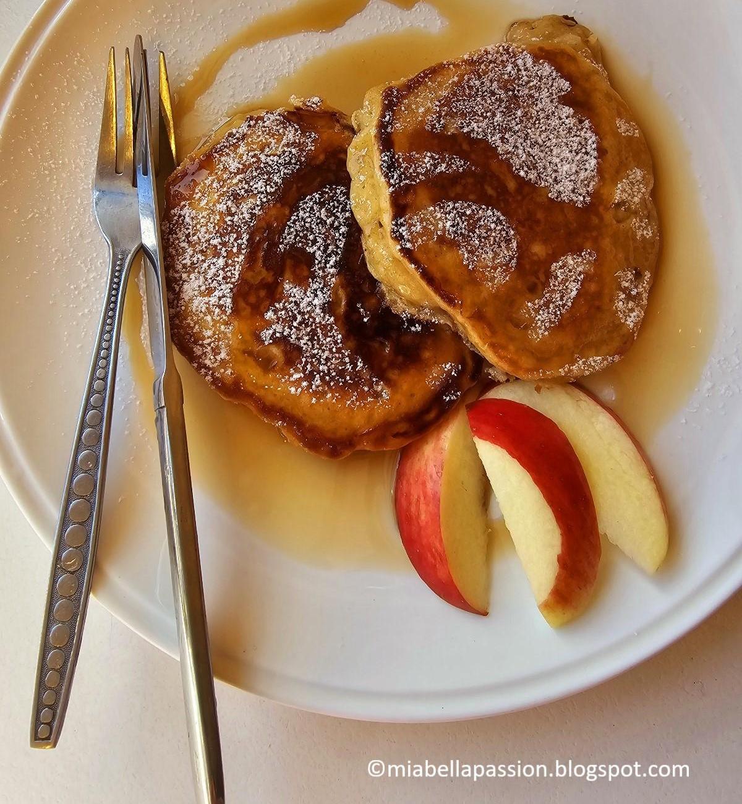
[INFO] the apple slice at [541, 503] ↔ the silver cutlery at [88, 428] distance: 12.2 centimeters
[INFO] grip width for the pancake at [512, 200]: 8.1 centimeters
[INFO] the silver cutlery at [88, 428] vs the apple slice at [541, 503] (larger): the silver cutlery
